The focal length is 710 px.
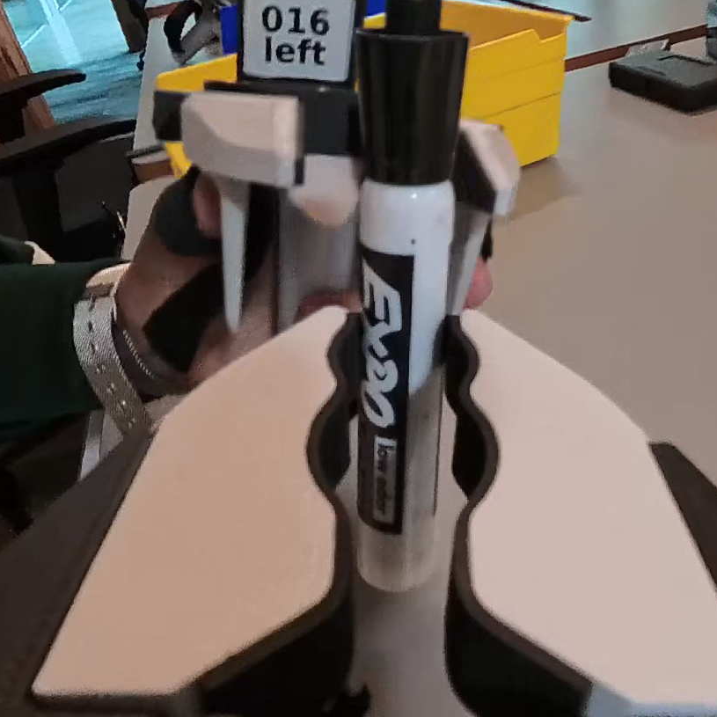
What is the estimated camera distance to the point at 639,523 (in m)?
0.081

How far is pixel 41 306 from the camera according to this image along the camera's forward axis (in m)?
0.338

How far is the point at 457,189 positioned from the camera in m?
0.156

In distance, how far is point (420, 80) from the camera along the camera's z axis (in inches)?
4.15

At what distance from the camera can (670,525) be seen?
0.081 m

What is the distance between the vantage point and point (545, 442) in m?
0.094

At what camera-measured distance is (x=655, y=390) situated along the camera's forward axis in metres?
0.319

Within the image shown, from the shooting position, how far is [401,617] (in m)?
0.253
